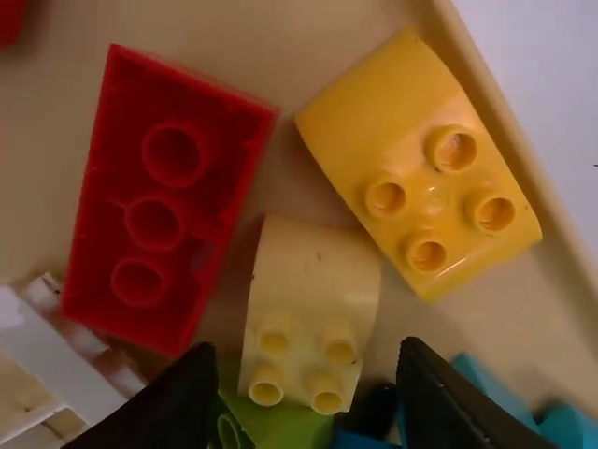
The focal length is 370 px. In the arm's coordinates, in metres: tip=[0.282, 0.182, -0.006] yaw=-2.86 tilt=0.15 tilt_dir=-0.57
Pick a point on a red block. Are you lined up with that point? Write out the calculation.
Red block: at (220, 131)
Where the gripper would land: (309, 356)
Gap right in the picture ~ -0.018 m
Gap up in the picture ~ 0.058 m
Picture right, in the arm's axes = (cos(yaw), sin(yaw)) = (cos(-2.86), sin(-2.86)) = (-0.961, -0.278)
Picture up, in the arm's axes = (-sin(yaw), cos(yaw)) = (0.278, -0.961)
Move = gap right * picture right + gap up * picture up = -0.018 * (-0.961, -0.278) + 0.058 * (0.278, -0.961) = (0.033, -0.051) m
New position = tip + move = (0.282, 0.182) + (0.033, -0.051) = (0.315, 0.131) m
Distance to move = sqrt(0.033**2 + (-0.051)**2) = 0.061 m
Lined up (within 0.02 m)? 0.061 >= 0.02, so no
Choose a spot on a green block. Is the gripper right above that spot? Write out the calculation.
Green block: at (281, 426)
Where the gripper would land: (309, 356)
Gap right in the picture ~ -0.008 m
Gap up in the picture ~ -0.021 m
Picture right, in the arm's axes = (cos(yaw), sin(yaw)) = (cos(-2.86), sin(-2.86)) = (-0.961, -0.278)
Picture up, in the arm's axes = (-sin(yaw), cos(yaw)) = (0.278, -0.961)
Move = gap right * picture right + gap up * picture up = -0.008 * (-0.961, -0.278) + (-0.021) * (0.278, -0.961) = (0.002, 0.022) m
New position = tip + move = (0.282, 0.182) + (0.002, 0.022) = (0.284, 0.204) m
Distance to move = sqrt(0.002**2 + 0.022**2) = 0.022 m
Lined up (within 0.02 m)? 0.022 >= 0.02, so no
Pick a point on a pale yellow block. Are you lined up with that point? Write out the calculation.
Pale yellow block: at (313, 267)
Where the gripper would land: (309, 356)
Gap right in the picture ~ 0.001 m
Gap up in the picture ~ 0.025 m
Picture right, in the arm's axes = (cos(yaw), sin(yaw)) = (cos(-2.86), sin(-2.86)) = (-0.961, -0.278)
Picture up, in the arm's axes = (-sin(yaw), cos(yaw)) = (0.278, -0.961)
Move = gap right * picture right + gap up * picture up = 0.001 * (-0.961, -0.278) + 0.025 * (0.278, -0.961) = (0.006, -0.024) m
New position = tip + move = (0.282, 0.182) + (0.006, -0.024) = (0.288, 0.158) m
Distance to move = sqrt(0.006**2 + (-0.024)**2) = 0.025 m
Lined up (within 0.02 m)? 0.025 >= 0.02, so no
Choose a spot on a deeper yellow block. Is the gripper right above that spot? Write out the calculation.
Deeper yellow block: at (420, 159)
Where the gripper would land: (309, 356)
Gap right in the picture ~ 0.024 m
Gap up in the picture ~ 0.053 m
Picture right, in the arm's axes = (cos(yaw), sin(yaw)) = (cos(-2.86), sin(-2.86)) = (-0.961, -0.278)
Picture up, in the arm's axes = (-sin(yaw), cos(yaw)) = (0.278, -0.961)
Move = gap right * picture right + gap up * picture up = 0.024 * (-0.961, -0.278) + 0.053 * (0.278, -0.961) = (-0.008, -0.058) m
New position = tip + move = (0.282, 0.182) + (-0.008, -0.058) = (0.274, 0.124) m
Distance to move = sqrt((-0.008)**2 + (-0.058)**2) = 0.059 m
Lined up (within 0.02 m)? 0.059 >= 0.02, so no
